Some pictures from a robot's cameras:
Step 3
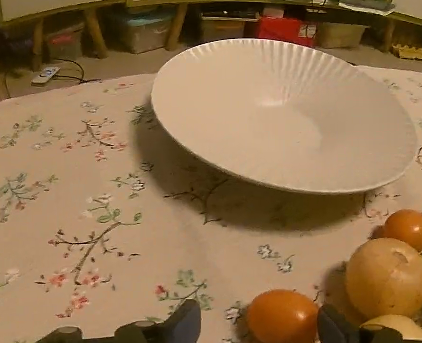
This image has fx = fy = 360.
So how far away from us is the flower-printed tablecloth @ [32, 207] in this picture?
22.0 cm

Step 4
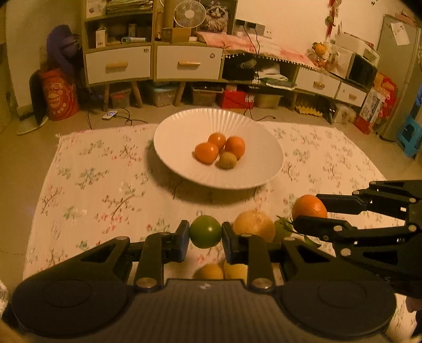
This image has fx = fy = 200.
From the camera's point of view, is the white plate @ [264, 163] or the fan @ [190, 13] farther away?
The fan

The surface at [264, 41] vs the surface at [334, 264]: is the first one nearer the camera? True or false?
False

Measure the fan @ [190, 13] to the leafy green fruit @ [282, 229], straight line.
118.6 cm

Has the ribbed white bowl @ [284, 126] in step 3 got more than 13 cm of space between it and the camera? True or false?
True

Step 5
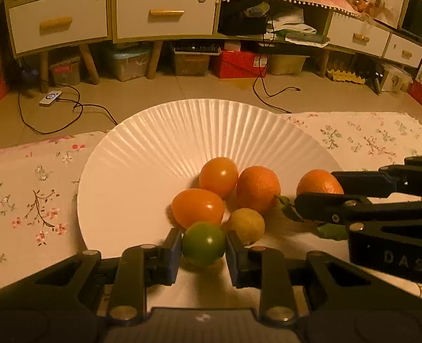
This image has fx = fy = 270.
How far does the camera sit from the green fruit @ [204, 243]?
14.8 cm

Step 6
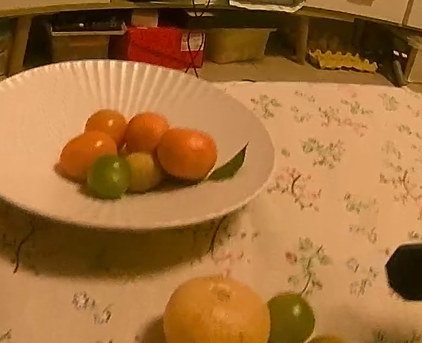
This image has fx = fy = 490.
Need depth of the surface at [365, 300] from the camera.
28.5 cm

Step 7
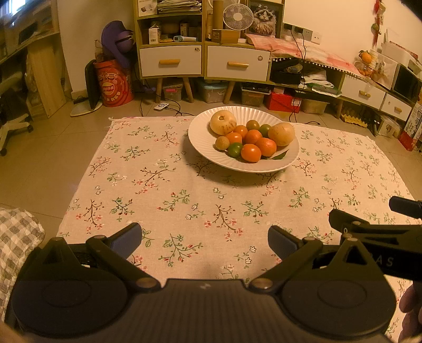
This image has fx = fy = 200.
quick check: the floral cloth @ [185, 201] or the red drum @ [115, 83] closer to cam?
The floral cloth

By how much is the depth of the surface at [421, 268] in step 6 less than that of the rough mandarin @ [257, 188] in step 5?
4.8 cm

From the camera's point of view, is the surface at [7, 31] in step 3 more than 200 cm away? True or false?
False

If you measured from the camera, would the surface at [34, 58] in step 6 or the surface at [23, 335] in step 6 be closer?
The surface at [23, 335] in step 6

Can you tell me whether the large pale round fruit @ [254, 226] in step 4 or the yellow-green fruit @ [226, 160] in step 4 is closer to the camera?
The large pale round fruit

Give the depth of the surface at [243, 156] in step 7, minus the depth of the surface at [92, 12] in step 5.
-40.2 cm

